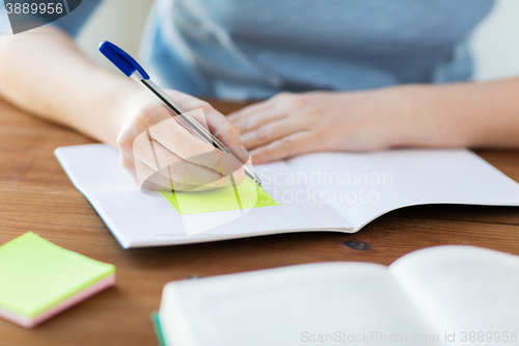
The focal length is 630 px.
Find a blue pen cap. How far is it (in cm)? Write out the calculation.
Pixel: (121, 59)
Edges: (101, 44), (148, 78)
Apparent size = √((148 - 101)² + (78 - 44)²) = 58 px
Real size ≈ 4.0 cm
Depth = focal length · real size / apparent size = 630 · 4.0 / 58 = 43.4 cm
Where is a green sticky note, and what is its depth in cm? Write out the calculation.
Pixel: (220, 198)
Edges: (167, 201), (273, 198)
Apparent size = √((273 - 167)² + (201 - 198)²) = 106 px
Real size ≈ 7.4 cm
Depth = focal length · real size / apparent size = 630 · 7.4 / 106 = 44.0 cm
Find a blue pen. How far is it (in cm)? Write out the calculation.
Pixel: (165, 99)
Edges: (101, 43), (261, 184)
Apparent size = √((261 - 101)² + (184 - 43)²) = 213 px
Real size ≈ 14.5 cm
Depth = focal length · real size / apparent size = 630 · 14.5 / 213 = 42.9 cm
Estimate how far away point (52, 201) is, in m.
0.453
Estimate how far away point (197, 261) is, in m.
0.397
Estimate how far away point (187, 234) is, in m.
0.403
